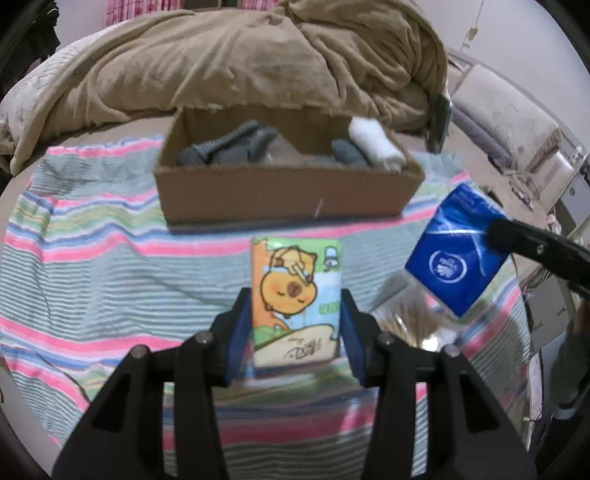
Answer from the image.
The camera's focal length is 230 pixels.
How far apart are the spot at pixel (394, 189) and the cardboard box at (280, 199) in real space, point to point?
A. 7.2 cm B. 11.2 cm
Answer: B
Please tell me the depth of the spot at pixel (256, 82) as seen from the camera.
A. 22.4 cm B. 34.8 cm C. 54.3 cm
Answer: B
What's the distance from my viewpoint to the cardboard box at (280, 199)?
A. 19.0 cm B. 90.5 cm C. 41.4 cm D. 8.7 cm
Answer: A
